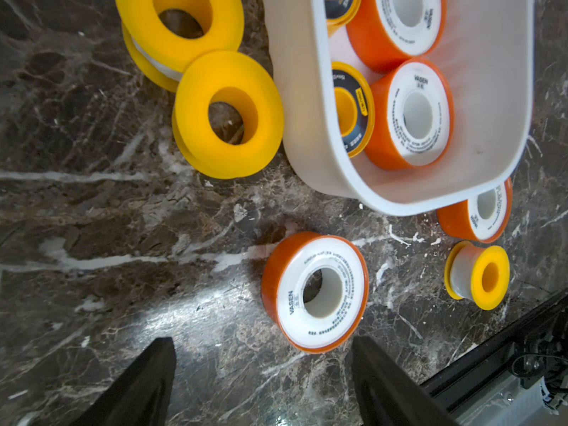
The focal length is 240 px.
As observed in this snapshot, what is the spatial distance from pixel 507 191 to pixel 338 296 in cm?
20.8

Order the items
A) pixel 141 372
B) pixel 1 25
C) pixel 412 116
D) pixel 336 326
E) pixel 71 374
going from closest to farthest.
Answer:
1. pixel 141 372
2. pixel 1 25
3. pixel 71 374
4. pixel 336 326
5. pixel 412 116

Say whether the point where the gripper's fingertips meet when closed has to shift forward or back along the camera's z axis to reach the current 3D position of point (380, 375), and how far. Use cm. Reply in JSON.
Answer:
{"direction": "back", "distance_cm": 1.9}

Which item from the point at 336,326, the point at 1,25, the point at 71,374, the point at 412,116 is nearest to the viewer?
the point at 1,25

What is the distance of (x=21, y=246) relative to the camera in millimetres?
102

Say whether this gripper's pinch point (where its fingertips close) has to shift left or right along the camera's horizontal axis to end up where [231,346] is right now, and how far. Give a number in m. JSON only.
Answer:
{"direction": "left", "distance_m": 0.026}

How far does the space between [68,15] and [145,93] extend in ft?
0.14

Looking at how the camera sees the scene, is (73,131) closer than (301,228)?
Yes

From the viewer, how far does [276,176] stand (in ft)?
0.53

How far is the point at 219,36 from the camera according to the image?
115 millimetres

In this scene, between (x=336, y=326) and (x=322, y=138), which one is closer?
(x=322, y=138)

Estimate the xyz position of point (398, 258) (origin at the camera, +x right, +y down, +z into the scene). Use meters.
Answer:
(0.100, 0.038, 0.223)

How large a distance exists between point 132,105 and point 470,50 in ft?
0.76

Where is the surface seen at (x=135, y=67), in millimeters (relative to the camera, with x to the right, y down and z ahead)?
(-79, -72, 120)

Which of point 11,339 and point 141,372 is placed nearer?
point 141,372

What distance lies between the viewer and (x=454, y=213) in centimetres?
23.0

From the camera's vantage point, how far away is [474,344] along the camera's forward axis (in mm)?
290

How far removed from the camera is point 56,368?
11.2cm

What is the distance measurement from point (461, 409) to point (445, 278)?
14.6cm

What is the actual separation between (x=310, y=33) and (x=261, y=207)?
0.304ft

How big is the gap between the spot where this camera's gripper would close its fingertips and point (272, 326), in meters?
0.08

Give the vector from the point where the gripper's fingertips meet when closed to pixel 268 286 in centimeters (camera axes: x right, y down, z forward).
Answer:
(-0.2, -0.6, 5.8)

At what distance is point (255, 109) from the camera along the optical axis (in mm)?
128

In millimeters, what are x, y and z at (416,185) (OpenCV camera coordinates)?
(86, -17, 167)

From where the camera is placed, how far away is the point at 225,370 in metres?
0.15

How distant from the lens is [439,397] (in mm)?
264

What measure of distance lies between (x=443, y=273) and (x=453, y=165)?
0.390ft
